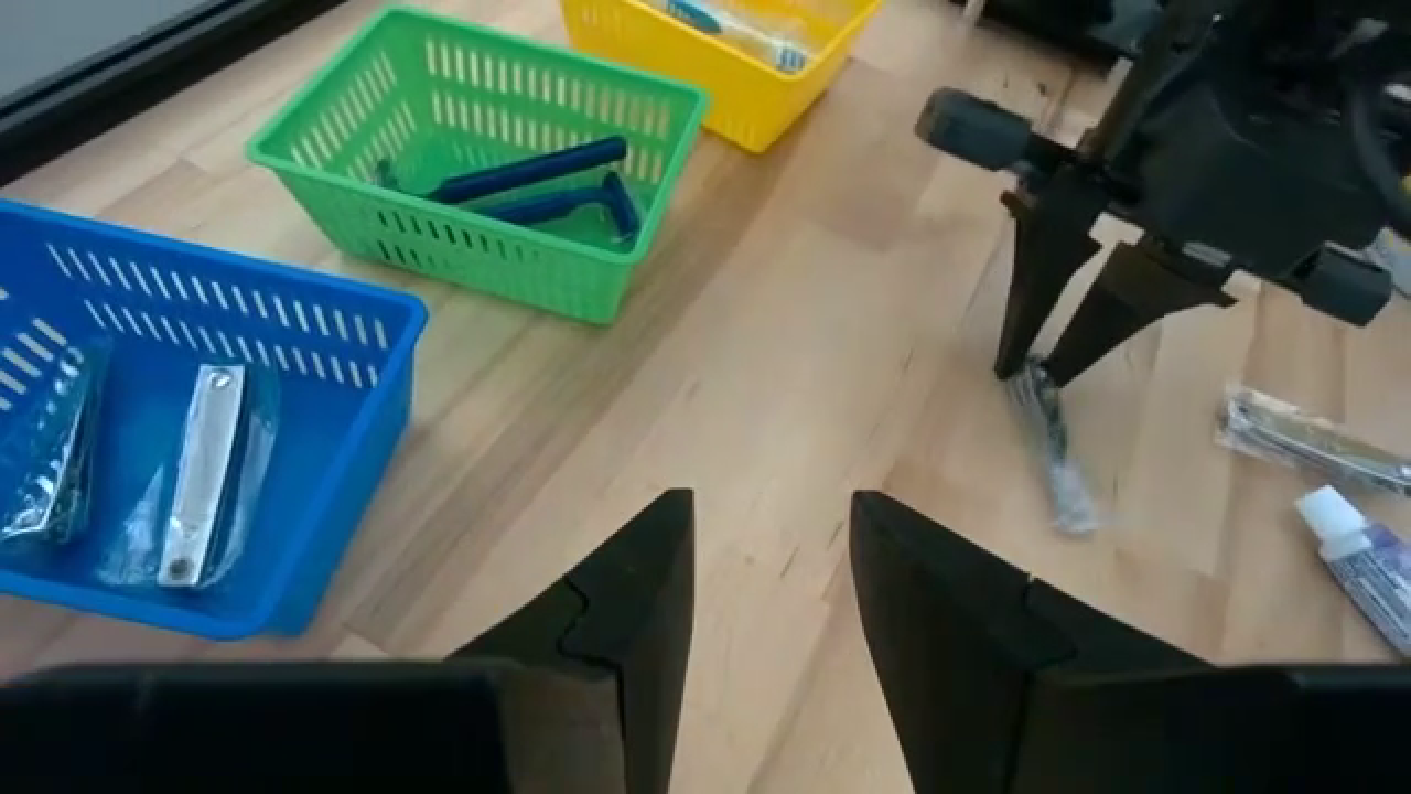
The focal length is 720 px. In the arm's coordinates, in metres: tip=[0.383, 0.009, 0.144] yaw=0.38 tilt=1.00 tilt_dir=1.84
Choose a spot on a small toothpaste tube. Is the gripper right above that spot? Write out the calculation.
Small toothpaste tube: pixel (1363, 552)
Going straight down, the gripper lands at: (665, 736)
Offset right in the picture: about 0.271 m
Offset up in the picture: about 0.070 m
Picture right, in the arm's axes = (cos(yaw), sin(yaw)) = (cos(0.38), sin(0.38)) = (0.929, 0.371)
Picture up, in the arm's axes = (-sin(yaw), cos(yaw)) = (-0.371, 0.929)
Move = offset right * picture right + offset up * picture up = 0.271 * (0.929, 0.371) + 0.070 * (-0.371, 0.929) = (0.226, 0.166) m
Target = tip + move = (0.383, 0.009) + (0.226, 0.166) = (0.609, 0.175) m
Distance to move = sqrt(0.226^2 + 0.166^2) = 0.280 m
Lined up (within 0.02 m)? 0.280 >= 0.02, so no
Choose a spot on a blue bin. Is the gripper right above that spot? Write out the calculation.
Blue bin: pixel (192, 305)
Going straight down, the gripper lands at: (665, 736)
Offset right in the picture: about -0.175 m
Offset up in the picture: about 0.124 m
Picture right, in the arm's axes = (cos(yaw), sin(yaw)) = (cos(0.38), sin(0.38)) = (0.929, 0.371)
Picture up, in the arm's axes = (-sin(yaw), cos(yaw)) = (-0.371, 0.929)
Move = offset right * picture right + offset up * picture up = -0.175 * (0.929, 0.371) + 0.124 * (-0.371, 0.929) = (-0.209, 0.050) m
Target = tip + move = (0.383, 0.009) + (-0.209, 0.050) = (0.174, 0.059) m
Distance to move = sqrt((-0.209)^2 + 0.050^2) = 0.215 m
Lined up (within 0.02 m)? 0.215 >= 0.02, so no
